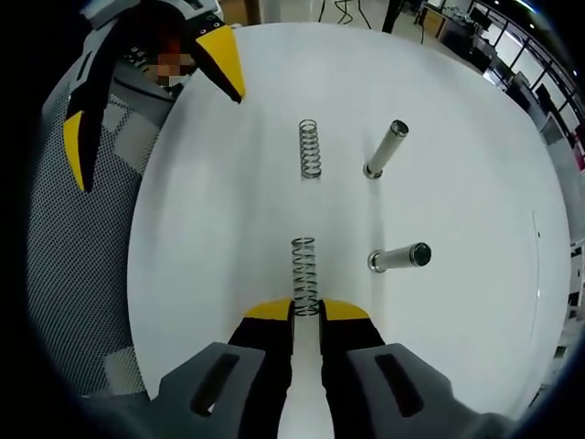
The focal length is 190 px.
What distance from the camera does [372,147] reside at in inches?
6.25

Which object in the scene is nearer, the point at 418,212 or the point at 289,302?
the point at 289,302

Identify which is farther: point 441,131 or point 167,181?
point 441,131

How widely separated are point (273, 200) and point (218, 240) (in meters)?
0.051

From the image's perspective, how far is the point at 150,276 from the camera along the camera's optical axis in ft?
0.408

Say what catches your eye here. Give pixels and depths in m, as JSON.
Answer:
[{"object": "spring", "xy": [303, 265], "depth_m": 0.130}]

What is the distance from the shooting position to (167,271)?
12.7 centimetres

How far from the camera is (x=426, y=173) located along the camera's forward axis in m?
0.153

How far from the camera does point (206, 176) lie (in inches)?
5.92

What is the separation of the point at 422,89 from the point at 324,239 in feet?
0.869

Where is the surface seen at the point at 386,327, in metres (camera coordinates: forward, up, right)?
(0.116, -0.082, 0.063)

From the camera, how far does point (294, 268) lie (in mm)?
129

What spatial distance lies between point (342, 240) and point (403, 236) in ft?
0.166

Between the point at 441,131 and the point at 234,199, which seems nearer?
the point at 234,199

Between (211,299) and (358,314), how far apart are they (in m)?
0.102

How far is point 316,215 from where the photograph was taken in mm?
140

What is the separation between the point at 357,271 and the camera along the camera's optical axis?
0.129 m

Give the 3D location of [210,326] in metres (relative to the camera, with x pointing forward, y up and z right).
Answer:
(0.115, -0.082, -0.066)
